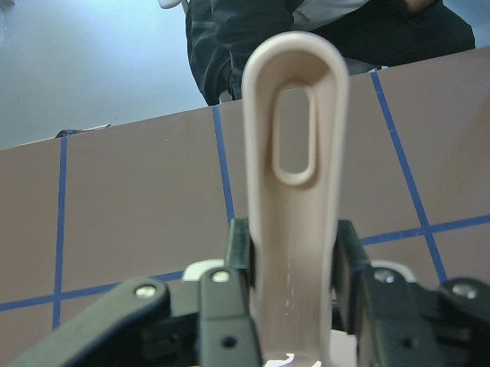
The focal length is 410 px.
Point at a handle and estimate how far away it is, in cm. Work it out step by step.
Position in the image: (294, 206)
Opposite edges: (248, 197), (337, 200)
Span in pixels = √((337 - 248)² + (200 - 197)²) = 89 px
Real span ≈ 3.0 cm
Depth = focal length · real span / span in pixels = 410 · 3.0 / 89 = 13.8 cm
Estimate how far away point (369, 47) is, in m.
1.010
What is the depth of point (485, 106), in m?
0.559
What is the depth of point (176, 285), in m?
0.510
